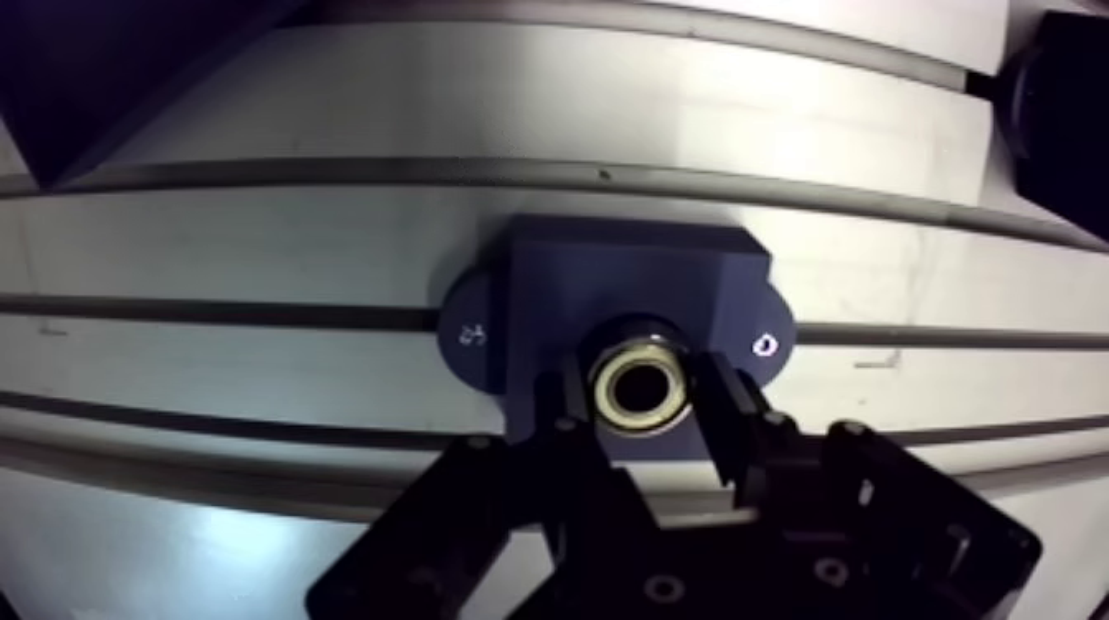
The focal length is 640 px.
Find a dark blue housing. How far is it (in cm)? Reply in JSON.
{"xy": [621, 294], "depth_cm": 17.8}
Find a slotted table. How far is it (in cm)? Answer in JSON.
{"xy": [246, 231], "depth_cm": 19.2}
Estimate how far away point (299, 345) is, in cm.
21.1
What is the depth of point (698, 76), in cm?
17.4
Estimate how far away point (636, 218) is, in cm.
19.0
